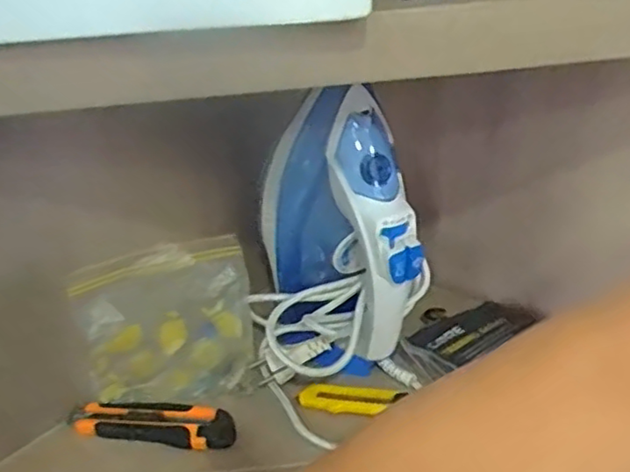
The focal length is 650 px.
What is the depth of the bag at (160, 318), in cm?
58.8
